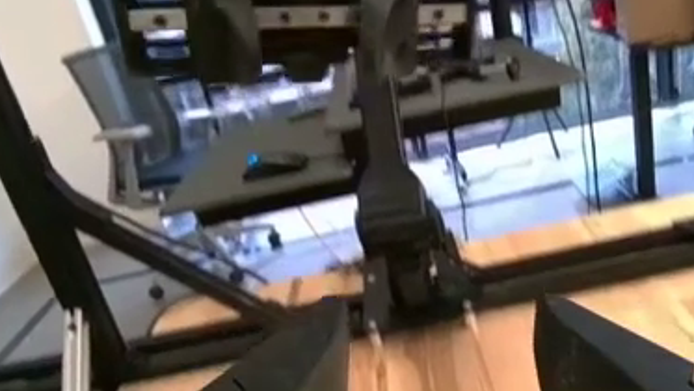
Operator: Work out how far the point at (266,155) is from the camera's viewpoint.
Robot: 1.151m or so.
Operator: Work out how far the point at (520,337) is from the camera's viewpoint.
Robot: 0.610m or so.
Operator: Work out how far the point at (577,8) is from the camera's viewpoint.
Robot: 3.337m or so.
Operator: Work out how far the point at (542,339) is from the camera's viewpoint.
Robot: 0.098m or so.
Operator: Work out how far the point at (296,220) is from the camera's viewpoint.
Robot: 3.322m or so.
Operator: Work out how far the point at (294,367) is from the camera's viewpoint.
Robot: 0.075m or so.
